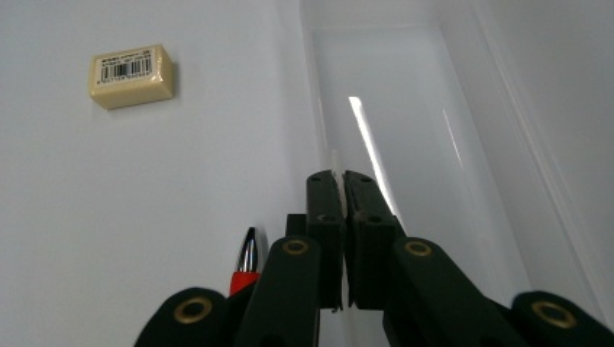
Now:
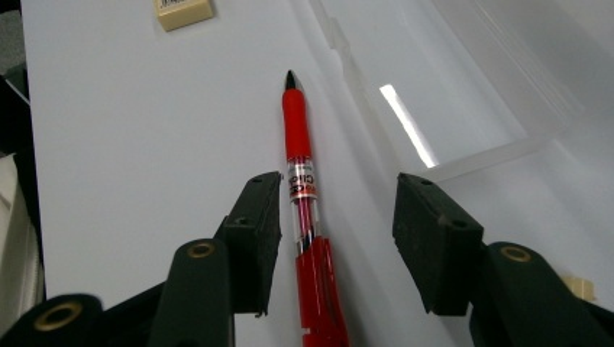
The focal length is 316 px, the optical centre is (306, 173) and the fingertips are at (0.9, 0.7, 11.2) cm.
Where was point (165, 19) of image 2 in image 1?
[102, 98]
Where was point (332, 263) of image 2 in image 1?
out of view
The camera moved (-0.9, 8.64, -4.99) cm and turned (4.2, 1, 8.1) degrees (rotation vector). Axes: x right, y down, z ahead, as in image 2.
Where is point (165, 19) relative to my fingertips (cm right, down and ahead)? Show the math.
In image 1: (102, 98)
Lens distortion: small
Without the rotation = (102, 98) rotated by (-4.2, -1, -8.1) degrees = (90, 151)
Parallax in y = 151 − 19 = 132 px
Pixels from centre = 151 − 173 = -22 px
Depth = (focal length × move down − pixels from centre × move ahead) ÷ parallax = (316 × 8.64 − (-22) × (-4.99)) ÷ 132 = (2730.24 − 109.78) ÷ 132 = 2620.46 ÷ 132 = 19.9 cm
Right of the camera ≈ -8.9 cm
Down from the camera ≈ -9.8 cm
From the fingertips = (right, down, depth) − fingertips = (-8.9, -9.8, 19.9) − (0.9, 0.7, 11.2) = (-9.8, -10.5, 8.7) cm
Between the fingers? no
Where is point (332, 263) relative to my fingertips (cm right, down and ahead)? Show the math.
In image 1: out of view, so can't triangulate
Estimated depth ≈ 12.6 cm
Right of the camera = (x − centre x) × depth ÷ focal length = (332 − 306) × 12.6 ÷ 316 = 1.0 cm
Down from the camera = (y − centre y) × depth ÷ focal length = (263 − 173) × 12.6 ÷ 316 = 3.6 cm
From the fingertips = (right, down, depth) − fingertips = (1.0, 3.6, 12.6) − (0.9, 0.7, 11.2) = (0.1, 2.9, 1.4) cm
Between the fingers? no
